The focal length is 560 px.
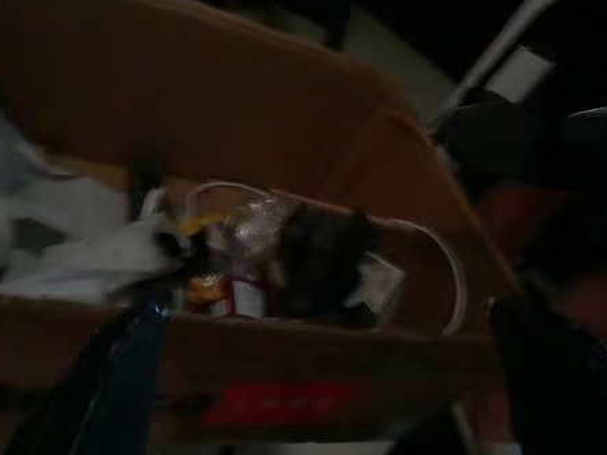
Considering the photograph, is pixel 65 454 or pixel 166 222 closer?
pixel 65 454

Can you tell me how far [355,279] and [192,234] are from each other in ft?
0.444

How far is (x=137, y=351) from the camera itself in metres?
0.091

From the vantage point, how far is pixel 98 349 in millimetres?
84

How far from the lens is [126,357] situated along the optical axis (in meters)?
0.086

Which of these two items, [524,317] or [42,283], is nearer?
[524,317]

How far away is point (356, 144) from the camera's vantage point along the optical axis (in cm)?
56.2

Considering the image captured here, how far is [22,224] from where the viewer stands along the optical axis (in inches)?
15.49

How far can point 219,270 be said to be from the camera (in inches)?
16.61

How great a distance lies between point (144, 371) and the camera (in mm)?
93

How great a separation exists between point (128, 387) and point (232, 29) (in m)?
0.435

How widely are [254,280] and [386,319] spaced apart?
122 mm

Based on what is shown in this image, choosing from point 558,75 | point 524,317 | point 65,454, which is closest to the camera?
point 65,454

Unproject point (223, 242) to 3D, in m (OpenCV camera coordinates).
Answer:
(-0.064, 0.012, 0.438)

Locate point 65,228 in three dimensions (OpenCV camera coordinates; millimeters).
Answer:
(-184, 1, 412)

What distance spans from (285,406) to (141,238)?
0.167 m

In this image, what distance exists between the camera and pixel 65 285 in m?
0.367
